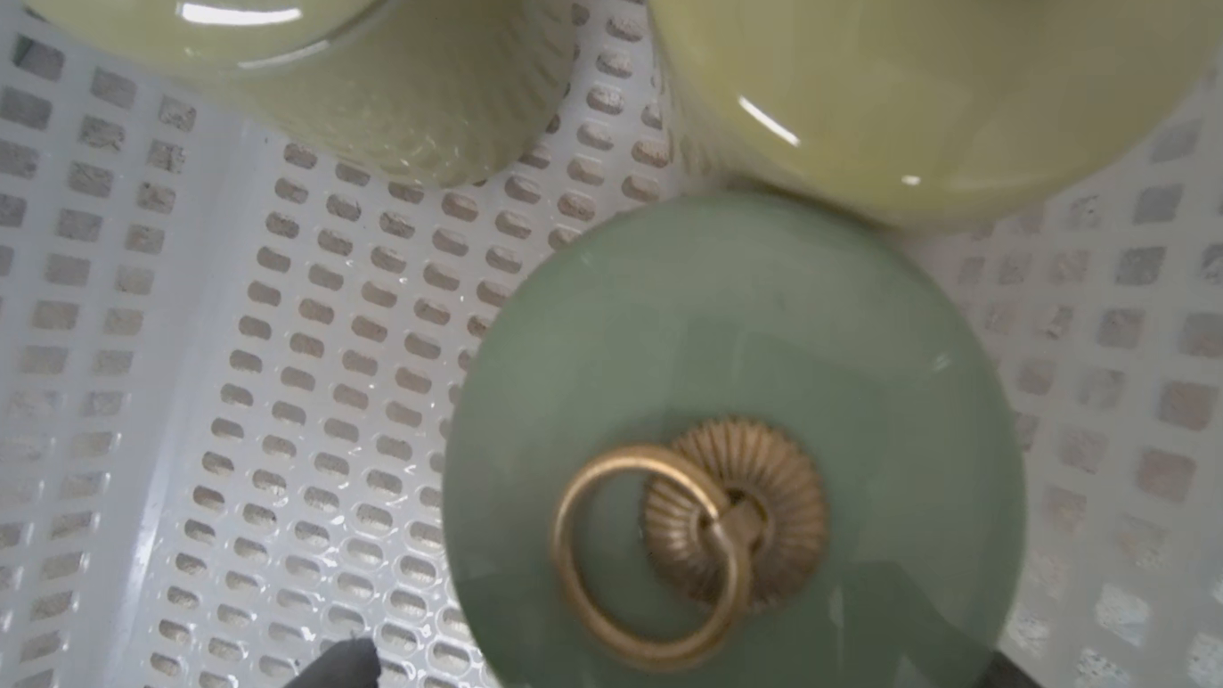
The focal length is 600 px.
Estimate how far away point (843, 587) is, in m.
0.077
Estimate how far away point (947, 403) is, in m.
0.079
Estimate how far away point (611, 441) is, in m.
0.079
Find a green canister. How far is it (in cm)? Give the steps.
Position in the image: (722, 335)
Edge pixels: (456, 408), (1013, 599)
Size in the image = sqrt((1013 - 456)^2 + (599 - 408)^2) = 589 px
Real size ≈ 7.8 cm
Depth = focal length * real size / size in the image = 600 * 7.8 / 589 = 7.9 cm
